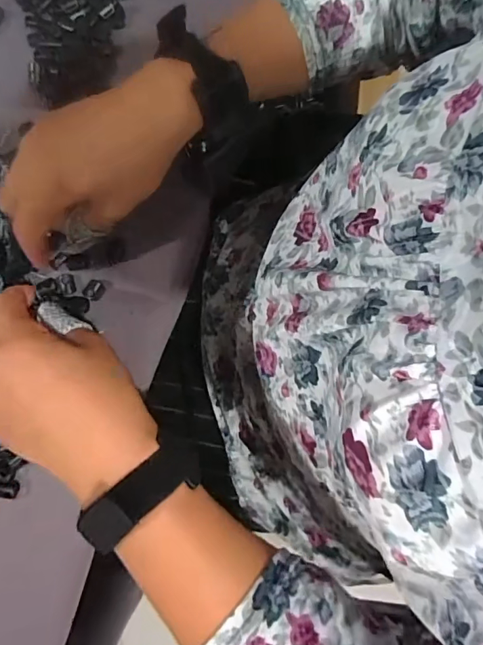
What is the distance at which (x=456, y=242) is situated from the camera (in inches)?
7.53

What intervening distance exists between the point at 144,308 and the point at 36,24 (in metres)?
0.253

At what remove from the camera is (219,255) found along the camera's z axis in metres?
0.437

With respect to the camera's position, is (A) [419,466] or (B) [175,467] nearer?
(A) [419,466]

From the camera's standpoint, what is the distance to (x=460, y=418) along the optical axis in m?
0.172

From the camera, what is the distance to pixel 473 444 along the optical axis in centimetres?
16.8

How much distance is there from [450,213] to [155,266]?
0.706ft

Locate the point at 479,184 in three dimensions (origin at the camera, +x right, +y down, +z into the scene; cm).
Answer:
(10.3, -6.1, 18.3)

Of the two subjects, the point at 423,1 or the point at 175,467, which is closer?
the point at 423,1

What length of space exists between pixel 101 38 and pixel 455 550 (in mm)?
407

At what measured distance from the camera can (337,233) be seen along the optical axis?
0.250m

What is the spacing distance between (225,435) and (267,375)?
0.416 feet

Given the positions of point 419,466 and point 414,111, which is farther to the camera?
point 414,111

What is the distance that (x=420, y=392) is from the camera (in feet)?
0.604

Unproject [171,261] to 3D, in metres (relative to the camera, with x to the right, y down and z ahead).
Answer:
(-0.054, -0.051, 0.336)

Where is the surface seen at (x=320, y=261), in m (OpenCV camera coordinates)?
(0.052, -0.042, 0.283)

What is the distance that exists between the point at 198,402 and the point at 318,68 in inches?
12.31

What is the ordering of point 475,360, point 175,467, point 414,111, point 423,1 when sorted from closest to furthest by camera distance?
point 475,360, point 414,111, point 423,1, point 175,467

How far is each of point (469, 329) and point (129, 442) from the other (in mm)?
171

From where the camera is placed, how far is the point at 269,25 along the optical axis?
0.263 metres

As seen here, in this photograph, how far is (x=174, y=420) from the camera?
43.8cm

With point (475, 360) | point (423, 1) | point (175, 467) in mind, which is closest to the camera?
point (475, 360)

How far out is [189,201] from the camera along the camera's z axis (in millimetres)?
321
